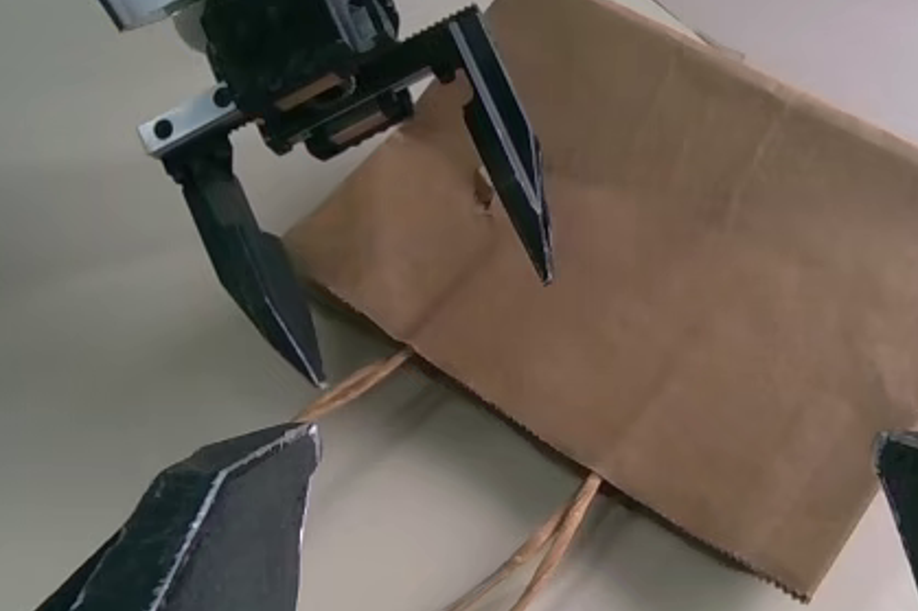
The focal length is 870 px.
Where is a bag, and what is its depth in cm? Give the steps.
Location: (763, 316)
Opposite edges: (539, 440), (772, 82)
Span in the image = √((772 − 539)² + (440 − 82)²) = 427 px
Actual span ≈ 13.8 cm
Distance = focal length × actual span / span in the image = 870 × 13.8 / 427 = 28.1 cm
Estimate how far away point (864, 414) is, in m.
0.239
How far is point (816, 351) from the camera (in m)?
0.249
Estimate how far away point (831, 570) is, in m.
0.239
